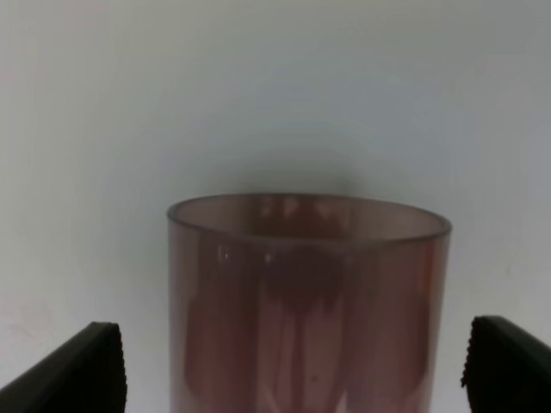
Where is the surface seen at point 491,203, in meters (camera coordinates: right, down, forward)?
(0.072, -0.002, 0.179)

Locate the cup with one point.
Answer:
[307, 292]

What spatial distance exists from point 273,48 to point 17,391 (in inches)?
4.66

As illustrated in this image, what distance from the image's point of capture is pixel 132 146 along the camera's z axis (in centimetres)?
16.3

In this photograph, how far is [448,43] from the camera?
0.554ft

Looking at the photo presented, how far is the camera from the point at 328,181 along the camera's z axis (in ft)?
0.562

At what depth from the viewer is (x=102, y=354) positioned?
3.97 inches

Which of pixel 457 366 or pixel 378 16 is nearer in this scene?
pixel 457 366

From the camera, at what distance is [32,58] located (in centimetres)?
15.6

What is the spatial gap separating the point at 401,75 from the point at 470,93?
0.079 feet

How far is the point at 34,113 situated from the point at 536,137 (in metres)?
0.161

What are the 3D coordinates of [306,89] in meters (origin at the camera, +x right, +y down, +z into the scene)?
(0.009, -0.038, 0.166)

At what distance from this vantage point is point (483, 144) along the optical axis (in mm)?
175

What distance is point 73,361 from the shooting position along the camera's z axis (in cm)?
9.7

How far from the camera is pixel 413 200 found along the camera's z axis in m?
0.175

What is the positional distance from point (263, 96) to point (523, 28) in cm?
8.7

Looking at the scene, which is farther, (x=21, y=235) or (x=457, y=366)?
(x=21, y=235)
